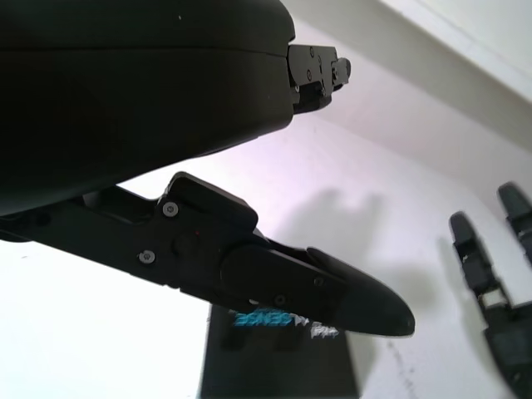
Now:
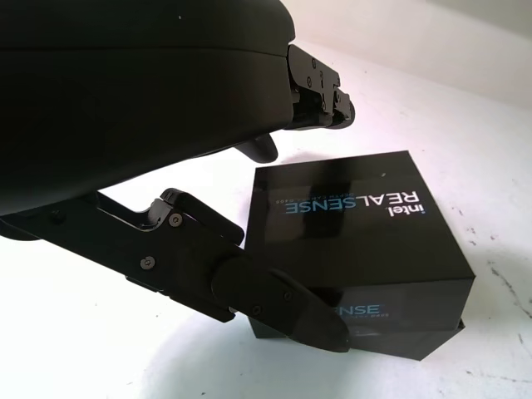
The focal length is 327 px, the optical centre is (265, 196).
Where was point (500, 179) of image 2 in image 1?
[411, 243]
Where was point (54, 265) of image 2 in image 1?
[32, 347]
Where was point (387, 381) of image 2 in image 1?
out of view
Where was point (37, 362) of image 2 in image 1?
out of view
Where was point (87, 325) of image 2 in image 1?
out of view
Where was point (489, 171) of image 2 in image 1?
[404, 235]
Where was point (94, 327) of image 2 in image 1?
out of view
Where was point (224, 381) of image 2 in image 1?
out of view
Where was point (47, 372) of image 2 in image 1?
out of view
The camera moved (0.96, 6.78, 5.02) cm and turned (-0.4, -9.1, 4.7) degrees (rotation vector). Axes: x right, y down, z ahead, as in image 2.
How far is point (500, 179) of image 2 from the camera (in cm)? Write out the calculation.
Match in image 1: (411, 243)
Lens distortion: small
With the camera's turn undone = (411, 243) rotated by (0.4, 9.1, -4.7) degrees = (482, 229)
Disparity in y = 229 - 179 = 50 px
Pixels from centre = 229 - 196 = 33 px
Depth = (focal length * move down - pixels from centre * move ahead) / disparity = (327 * 6.78 - 33 * 5.02) / 50 = (2217.06 - 165.66) / 50 = 2051.4 / 50 = 41.0 cm
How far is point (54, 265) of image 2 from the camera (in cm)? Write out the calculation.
Match in image 1: (32, 347)
Lens distortion: small
With the camera's turn undone = (32, 347) rotated by (0.4, 9.1, -4.7) degrees = (115, 346)
Disparity in y = 346 - 265 = 81 px
Pixels from centre = 346 - 196 = 150 px
Depth = (focal length * move down - pixels from centre * move ahead) / disparity = (327 * 6.78 - 150 * 5.02) / 81 = (2217.06 - 753) / 81 = 1464.06 / 81 = 18.1 cm
